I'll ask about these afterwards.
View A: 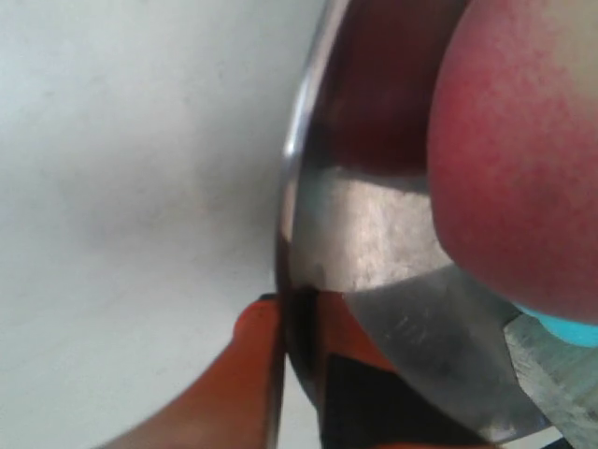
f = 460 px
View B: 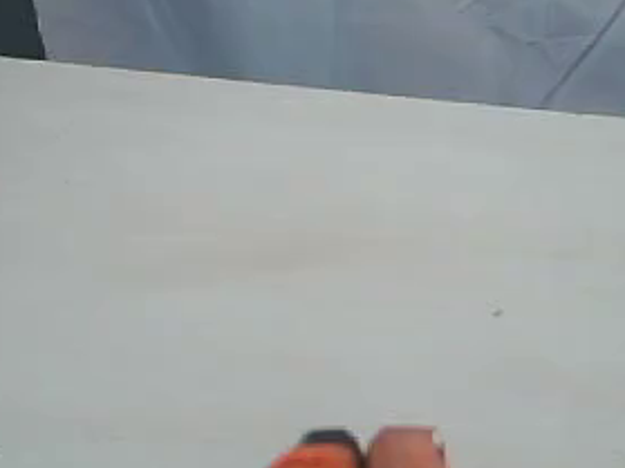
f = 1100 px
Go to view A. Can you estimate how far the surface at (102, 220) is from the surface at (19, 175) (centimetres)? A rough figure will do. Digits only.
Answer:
2
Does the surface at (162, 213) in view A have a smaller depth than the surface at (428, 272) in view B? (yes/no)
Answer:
yes
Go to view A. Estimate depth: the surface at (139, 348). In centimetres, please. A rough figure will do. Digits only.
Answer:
14
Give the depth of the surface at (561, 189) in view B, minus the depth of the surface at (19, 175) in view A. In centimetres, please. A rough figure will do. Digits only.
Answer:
50
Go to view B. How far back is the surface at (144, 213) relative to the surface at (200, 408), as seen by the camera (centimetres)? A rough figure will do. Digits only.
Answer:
13
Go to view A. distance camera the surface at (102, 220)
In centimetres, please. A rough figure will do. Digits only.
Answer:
12
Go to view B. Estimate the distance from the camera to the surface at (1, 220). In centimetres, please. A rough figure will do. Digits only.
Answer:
54
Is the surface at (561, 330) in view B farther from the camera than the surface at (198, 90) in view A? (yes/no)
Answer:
yes
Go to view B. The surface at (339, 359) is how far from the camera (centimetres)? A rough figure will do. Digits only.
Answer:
46
